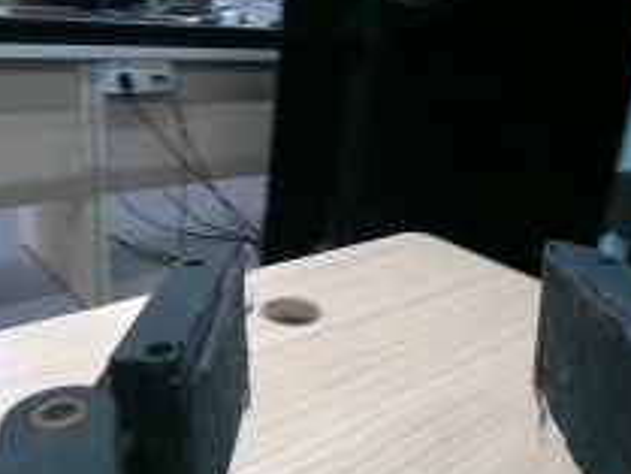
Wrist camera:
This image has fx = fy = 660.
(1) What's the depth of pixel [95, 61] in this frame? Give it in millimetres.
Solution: 1589 millimetres
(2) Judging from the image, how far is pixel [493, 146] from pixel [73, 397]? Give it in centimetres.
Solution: 136.2 centimetres
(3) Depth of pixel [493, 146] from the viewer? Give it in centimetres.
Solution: 135.7 centimetres
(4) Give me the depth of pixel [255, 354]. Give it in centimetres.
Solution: 47.7 centimetres
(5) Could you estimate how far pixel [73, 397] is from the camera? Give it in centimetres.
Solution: 7.0 centimetres
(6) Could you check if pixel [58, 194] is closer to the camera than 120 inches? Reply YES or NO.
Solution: YES
